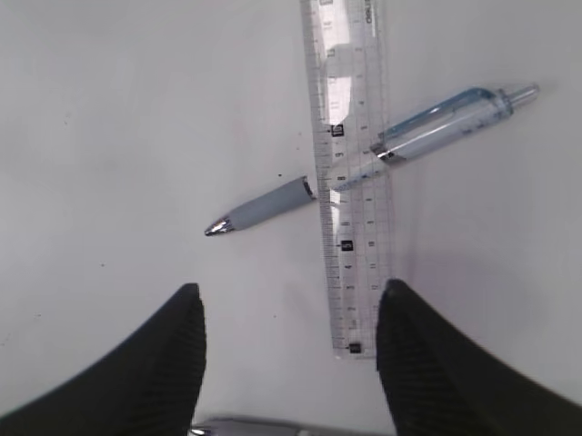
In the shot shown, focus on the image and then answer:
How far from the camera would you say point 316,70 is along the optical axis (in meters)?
0.190

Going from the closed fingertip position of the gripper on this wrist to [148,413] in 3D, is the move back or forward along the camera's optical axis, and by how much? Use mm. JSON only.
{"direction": "back", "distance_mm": 44}

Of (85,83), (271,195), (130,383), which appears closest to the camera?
(130,383)

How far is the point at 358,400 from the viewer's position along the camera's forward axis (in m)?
0.207

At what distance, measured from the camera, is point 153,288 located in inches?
8.91

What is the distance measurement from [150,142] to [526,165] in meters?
0.166

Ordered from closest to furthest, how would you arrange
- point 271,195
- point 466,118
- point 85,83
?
1. point 466,118
2. point 271,195
3. point 85,83

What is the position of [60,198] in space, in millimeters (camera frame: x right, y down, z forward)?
(-120, -1, 233)

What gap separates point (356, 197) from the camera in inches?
7.56

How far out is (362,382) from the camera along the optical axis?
0.205 m

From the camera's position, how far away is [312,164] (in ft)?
0.643

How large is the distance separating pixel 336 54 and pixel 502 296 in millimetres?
122

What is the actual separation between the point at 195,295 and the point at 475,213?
12.5 centimetres

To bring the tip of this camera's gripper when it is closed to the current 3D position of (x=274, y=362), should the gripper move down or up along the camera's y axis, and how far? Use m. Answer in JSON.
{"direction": "down", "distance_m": 0.052}

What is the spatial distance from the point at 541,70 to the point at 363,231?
0.093 m

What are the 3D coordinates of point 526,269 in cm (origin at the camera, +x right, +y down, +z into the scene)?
(9.4, 2.8, 18.2)

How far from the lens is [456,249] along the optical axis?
18.7cm

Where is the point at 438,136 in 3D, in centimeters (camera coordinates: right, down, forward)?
(5.8, -2.5, 17.7)

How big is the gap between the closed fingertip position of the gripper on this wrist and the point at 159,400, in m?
0.046

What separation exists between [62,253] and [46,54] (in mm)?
102

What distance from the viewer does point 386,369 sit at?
0.111 metres

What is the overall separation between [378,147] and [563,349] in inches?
4.36

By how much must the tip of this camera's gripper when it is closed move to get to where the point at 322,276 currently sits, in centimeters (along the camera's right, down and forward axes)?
(1.5, 0.9, 8.2)

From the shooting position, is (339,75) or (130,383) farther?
(339,75)

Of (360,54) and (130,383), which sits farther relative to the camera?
(360,54)

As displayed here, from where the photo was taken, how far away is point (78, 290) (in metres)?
0.238

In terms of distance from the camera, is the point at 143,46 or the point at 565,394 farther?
the point at 143,46
